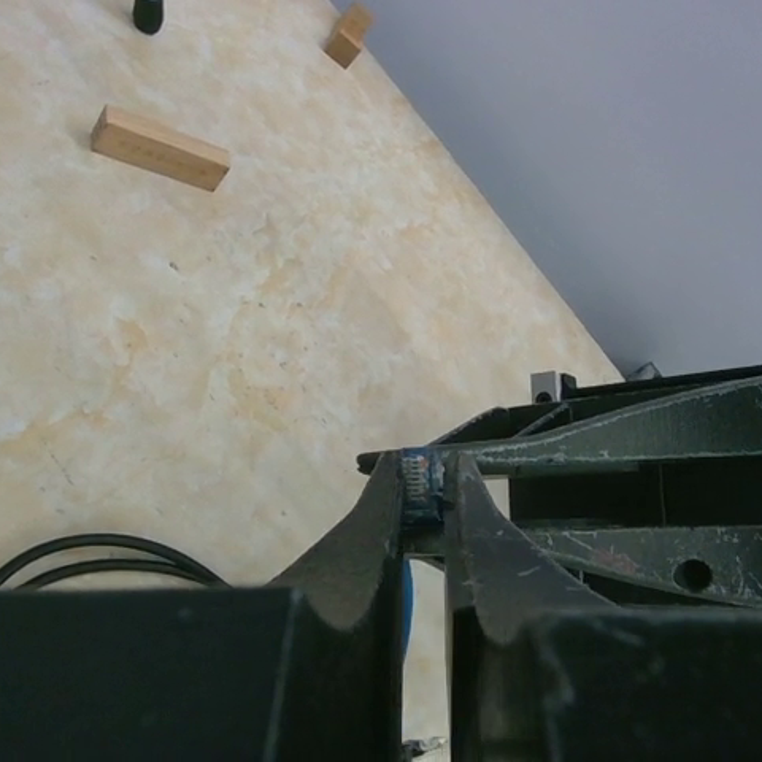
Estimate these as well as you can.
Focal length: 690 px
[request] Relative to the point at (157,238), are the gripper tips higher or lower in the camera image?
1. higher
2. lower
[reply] 2. lower
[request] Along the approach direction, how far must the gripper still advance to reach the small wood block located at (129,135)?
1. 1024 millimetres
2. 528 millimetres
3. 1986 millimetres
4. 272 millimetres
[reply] 4. 272 millimetres
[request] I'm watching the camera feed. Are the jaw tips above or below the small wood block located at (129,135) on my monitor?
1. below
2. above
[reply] 1. below
